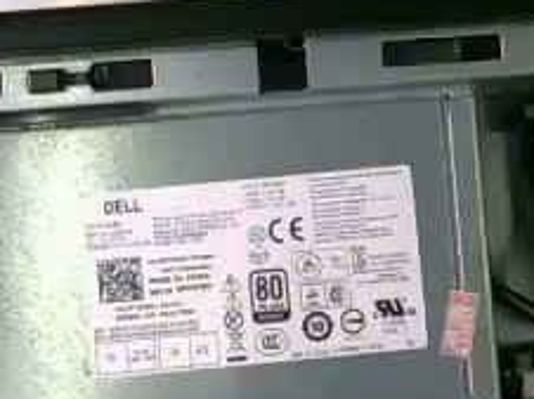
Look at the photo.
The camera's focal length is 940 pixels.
How much is the width of the white sticker at pixel [256, 270]?
A. 0.042 m
B. 0.089 m
C. 0.187 m
A
The white sticker at pixel [256, 270], length end to end?
A. 0.038 m
B. 0.018 m
C. 0.077 m
C
What distance is the white sticker at pixel [256, 270] from the camera at?
A. 0.134 m
B. 0.215 m
B
